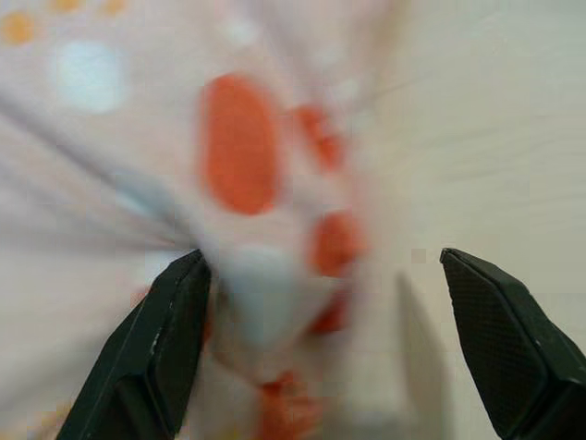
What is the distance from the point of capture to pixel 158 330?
2.80 inches

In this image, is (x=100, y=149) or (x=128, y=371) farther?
(x=100, y=149)

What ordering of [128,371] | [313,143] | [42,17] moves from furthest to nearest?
[313,143]
[42,17]
[128,371]

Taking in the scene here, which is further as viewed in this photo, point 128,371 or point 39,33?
point 39,33

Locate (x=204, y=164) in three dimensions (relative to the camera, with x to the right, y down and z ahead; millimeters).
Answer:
(-22, -14, 92)

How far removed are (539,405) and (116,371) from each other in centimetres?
7.6

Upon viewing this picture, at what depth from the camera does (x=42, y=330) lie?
0.09 m

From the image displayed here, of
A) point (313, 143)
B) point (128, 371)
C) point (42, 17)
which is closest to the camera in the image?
point (128, 371)

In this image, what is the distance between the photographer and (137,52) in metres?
0.09

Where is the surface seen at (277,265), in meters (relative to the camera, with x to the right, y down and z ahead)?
(-0.004, 0.011, 0.093)

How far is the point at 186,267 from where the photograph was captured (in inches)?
3.39

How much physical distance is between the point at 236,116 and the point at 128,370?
0.06 meters

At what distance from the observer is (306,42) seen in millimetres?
123

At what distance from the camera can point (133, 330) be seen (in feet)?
0.23

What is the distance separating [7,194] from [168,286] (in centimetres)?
5.1

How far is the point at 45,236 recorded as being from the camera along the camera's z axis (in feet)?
0.32

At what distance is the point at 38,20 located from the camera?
85mm

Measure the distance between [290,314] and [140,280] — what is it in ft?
0.13

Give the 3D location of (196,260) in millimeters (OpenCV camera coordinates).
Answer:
(-23, 10, 89)

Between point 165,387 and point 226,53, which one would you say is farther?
point 226,53

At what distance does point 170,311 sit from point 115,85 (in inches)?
2.21

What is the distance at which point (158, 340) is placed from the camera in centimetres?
7.0

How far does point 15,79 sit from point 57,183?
0.03 metres
